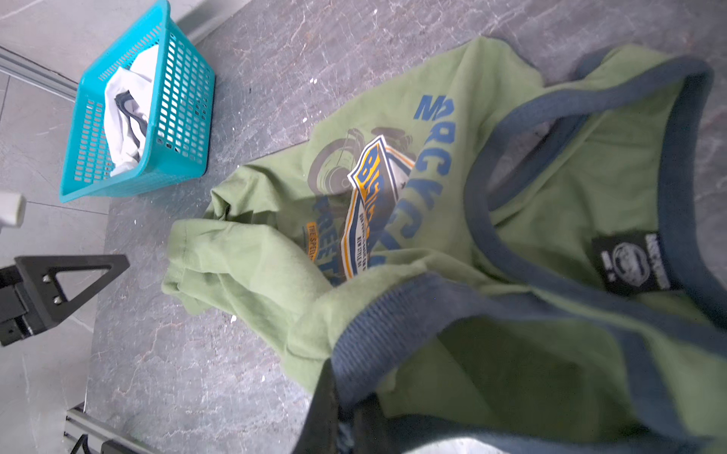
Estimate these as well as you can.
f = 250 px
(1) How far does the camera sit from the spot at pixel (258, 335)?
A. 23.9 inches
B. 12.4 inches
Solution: B.
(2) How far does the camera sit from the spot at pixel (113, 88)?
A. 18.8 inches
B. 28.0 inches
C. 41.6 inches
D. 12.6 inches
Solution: A.
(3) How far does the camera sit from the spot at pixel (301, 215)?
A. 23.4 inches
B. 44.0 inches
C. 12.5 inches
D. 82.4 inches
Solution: C.
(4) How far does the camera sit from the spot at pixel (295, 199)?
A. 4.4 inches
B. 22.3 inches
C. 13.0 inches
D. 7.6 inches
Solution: C.
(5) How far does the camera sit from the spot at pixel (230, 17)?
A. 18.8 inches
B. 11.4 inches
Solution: A.
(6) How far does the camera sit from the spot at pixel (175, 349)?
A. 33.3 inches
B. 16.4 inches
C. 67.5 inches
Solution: B.
